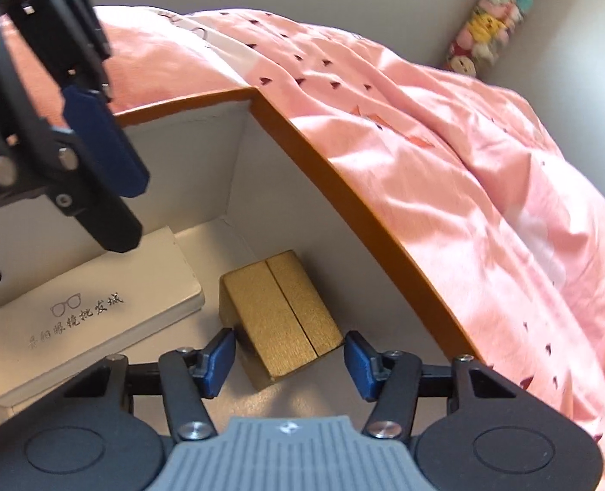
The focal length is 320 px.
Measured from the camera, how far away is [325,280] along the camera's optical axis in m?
0.17

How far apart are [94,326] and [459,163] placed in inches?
17.67

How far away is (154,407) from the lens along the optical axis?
0.483 feet

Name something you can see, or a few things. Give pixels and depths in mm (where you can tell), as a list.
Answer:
- rumpled pink duvet (468, 165): 409 mm
- orange-rimmed cardboard box (326, 176): 145 mm
- white glasses case (80, 304)
- small gold box (281, 315): 140 mm

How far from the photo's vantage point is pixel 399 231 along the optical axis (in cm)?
25.7

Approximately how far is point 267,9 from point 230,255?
50.50 inches

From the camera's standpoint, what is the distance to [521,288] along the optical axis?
1.006 feet

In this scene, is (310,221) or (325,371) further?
(325,371)

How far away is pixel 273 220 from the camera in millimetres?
192

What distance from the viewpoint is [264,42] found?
34.6 cm

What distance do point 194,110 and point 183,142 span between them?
0.85 inches

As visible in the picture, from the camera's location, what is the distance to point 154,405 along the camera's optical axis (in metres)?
0.15

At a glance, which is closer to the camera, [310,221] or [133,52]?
[310,221]

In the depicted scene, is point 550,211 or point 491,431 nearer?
point 491,431

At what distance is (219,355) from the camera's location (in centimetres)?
10.6

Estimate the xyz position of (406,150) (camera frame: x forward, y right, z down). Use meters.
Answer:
(0.295, 0.102, -0.093)

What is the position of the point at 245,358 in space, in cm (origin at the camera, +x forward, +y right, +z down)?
(15.6, -2.9, 5.8)

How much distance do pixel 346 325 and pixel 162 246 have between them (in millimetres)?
122
